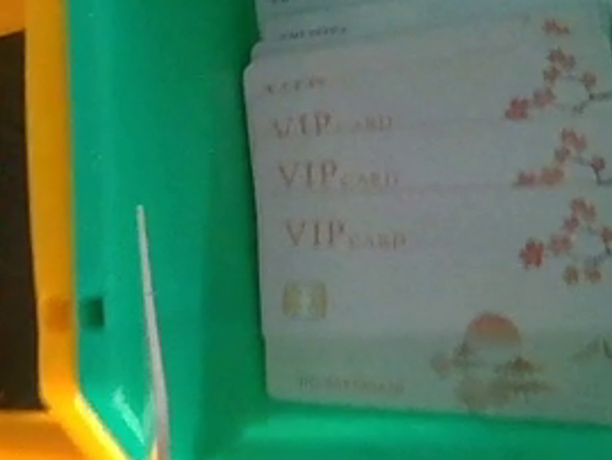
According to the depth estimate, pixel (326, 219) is 23.3 cm from the camera.
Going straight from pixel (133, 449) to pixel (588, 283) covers 10.8 cm.
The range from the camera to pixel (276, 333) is 23.3 cm.
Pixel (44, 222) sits 18.0 cm from the camera.
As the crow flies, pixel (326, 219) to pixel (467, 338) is 4.5 cm.
